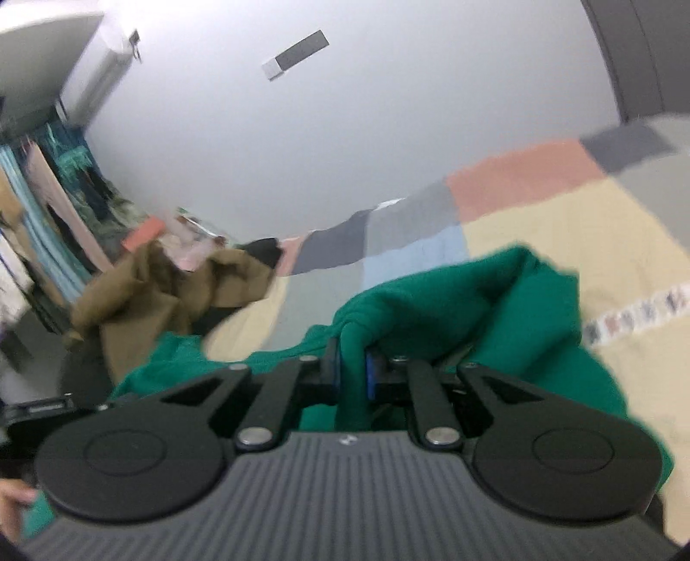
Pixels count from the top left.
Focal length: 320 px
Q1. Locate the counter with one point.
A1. not in the image

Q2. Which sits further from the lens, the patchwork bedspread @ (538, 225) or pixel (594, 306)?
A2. the patchwork bedspread @ (538, 225)

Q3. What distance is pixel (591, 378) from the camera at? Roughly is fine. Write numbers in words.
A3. twelve centimetres

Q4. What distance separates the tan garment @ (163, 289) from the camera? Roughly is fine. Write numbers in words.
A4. fifty-one centimetres

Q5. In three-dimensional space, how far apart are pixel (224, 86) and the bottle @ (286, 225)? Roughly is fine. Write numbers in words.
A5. no bottle in this image

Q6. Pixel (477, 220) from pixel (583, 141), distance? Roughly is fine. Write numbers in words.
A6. twenty-five centimetres

